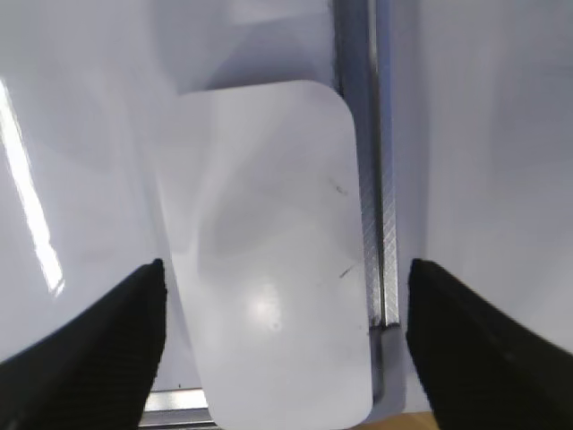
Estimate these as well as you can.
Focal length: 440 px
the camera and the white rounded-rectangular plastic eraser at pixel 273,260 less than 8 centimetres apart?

No.

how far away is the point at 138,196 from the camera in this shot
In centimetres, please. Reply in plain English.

The camera is separated from the point at 138,196 by 16.7 centimetres.

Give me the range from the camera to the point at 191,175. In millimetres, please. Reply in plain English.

In camera coordinates, the point at 191,175 has a depth of 134 millimetres.

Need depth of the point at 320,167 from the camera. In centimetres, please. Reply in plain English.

In this image, the depth of the point at 320,167 is roughly 13.2 centimetres.

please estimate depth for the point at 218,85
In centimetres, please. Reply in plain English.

Relative to the camera, the point at 218,85 sits at a depth of 15.2 centimetres.

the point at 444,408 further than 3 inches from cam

Yes.

